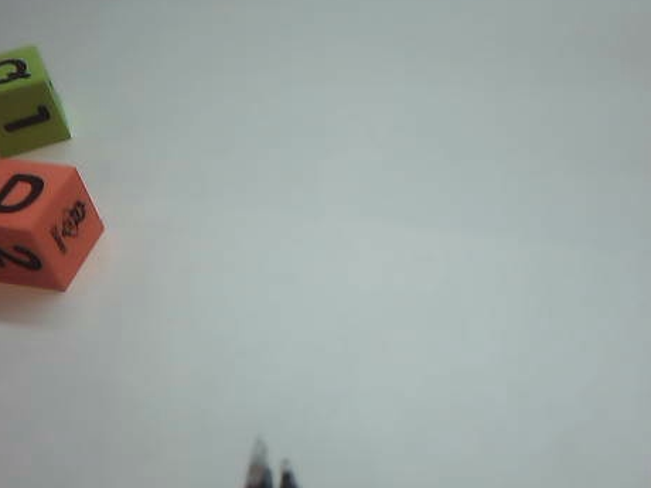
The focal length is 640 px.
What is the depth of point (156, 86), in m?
0.514
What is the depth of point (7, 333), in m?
0.354
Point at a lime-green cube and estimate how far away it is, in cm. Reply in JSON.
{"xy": [12, 94], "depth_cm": 43.5}
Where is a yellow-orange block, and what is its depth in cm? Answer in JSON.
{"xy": [29, 224], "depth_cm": 34.0}
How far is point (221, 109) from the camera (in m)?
0.487
